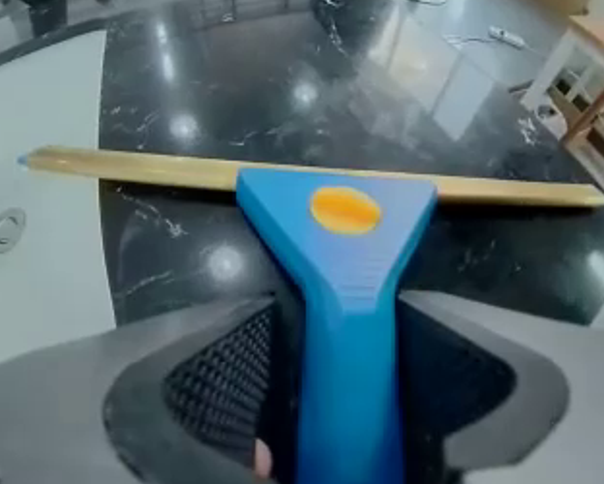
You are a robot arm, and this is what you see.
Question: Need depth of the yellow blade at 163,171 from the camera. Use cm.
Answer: 13.4 cm

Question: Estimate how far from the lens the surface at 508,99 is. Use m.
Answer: 0.177 m

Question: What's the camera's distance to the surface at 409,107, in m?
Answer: 0.169 m

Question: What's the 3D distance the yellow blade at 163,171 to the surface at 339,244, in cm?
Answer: 9.1 cm

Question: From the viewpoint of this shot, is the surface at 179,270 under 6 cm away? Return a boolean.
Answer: false

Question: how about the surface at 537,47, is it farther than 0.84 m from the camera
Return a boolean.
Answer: true

